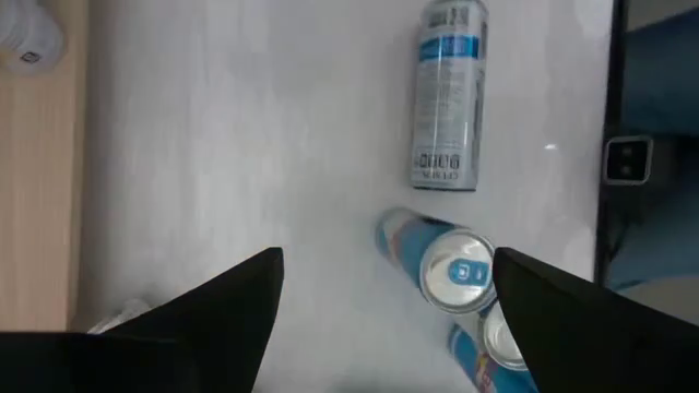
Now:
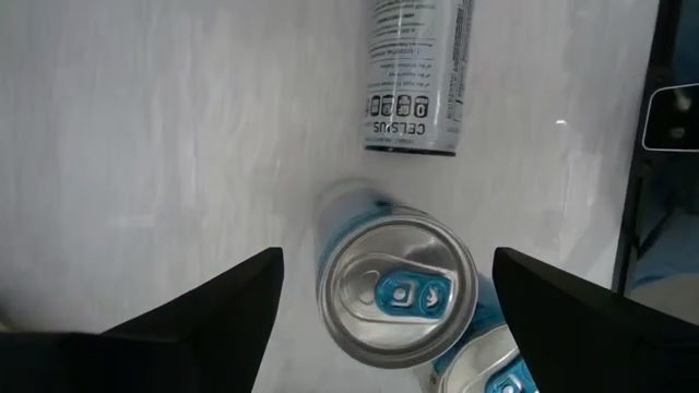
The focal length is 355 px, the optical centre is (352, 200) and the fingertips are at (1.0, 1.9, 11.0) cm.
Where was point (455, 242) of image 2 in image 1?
[490, 245]
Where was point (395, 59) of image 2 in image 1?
[436, 131]
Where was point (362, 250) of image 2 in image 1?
[440, 249]
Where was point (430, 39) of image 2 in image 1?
[458, 120]
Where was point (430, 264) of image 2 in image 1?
[477, 256]
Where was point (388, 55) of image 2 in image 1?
[431, 128]
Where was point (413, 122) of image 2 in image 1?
[450, 171]
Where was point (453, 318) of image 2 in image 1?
[490, 285]
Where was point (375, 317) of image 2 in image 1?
[449, 285]
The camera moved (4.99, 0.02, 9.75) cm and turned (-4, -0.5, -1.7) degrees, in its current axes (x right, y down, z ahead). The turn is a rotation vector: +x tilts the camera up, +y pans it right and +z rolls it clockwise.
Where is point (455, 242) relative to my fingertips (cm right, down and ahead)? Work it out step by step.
Match in image 1: (490, 245)
Lens distortion: small
Corrected for the turn = (490, 245) rotated by (4, 0.5, 1.7) degrees = (492, 224)
Parallax in x = 492 - 455 = 37 px
Pixels from centre = 492 - 352 = 140 px
Depth = (focal length * move right - pixels from centre * move ahead) / parallax = (355 * 4.99 - 140 * 9.75) / 37 = (1771.45 - 1365) / 37 = 406.45 / 37 = 11.0 cm
Right of the camera = (x - centre x) * depth / focal length = (455 - 352) * 11.0 / 355 = 3.2 cm
Down from the camera = (y - centre y) * depth / focal length = (242 - 200) * 11.0 / 355 = 1.3 cm
From the fingertips = (right, down, depth) - fingertips = (3.2, 1.3, 11.0) - (1.0, 1.9, 11.0) = (2.2, -0.6, 0.0) cm
Would the fingertips close on that exact spot? maybe
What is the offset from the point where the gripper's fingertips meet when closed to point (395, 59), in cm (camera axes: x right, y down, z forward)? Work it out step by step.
Match in image 1: (436, 131)
Lens distortion: small
Corrected for the turn = (436, 131) rotated by (4, 0.5, 1.7) degrees = (443, 107)
Parallax in x = 443 - 395 = 48 px
Pixels from centre = 443 - 352 = 91 px
Depth = (focal length * move right - pixels from centre * move ahead) / parallax = (355 * 4.99 - 91 * 9.75) / 48 = (1771.45 - 887.25) / 48 = 884.2 / 48 = 18.4 cm
Right of the camera = (x - centre x) * depth / focal length = (395 - 352) * 18.4 / 355 = 2.2 cm
Down from the camera = (y - centre y) * depth / focal length = (59 - 200) * 18.4 / 355 = -7.3 cm
From the fingertips = (right, down, depth) - fingertips = (2.2, -7.3, 18.4) - (1.0, 1.9, 11.0) = (1.2, -9.2, 7.4) cm
Would the fingertips close on that exact spot? no
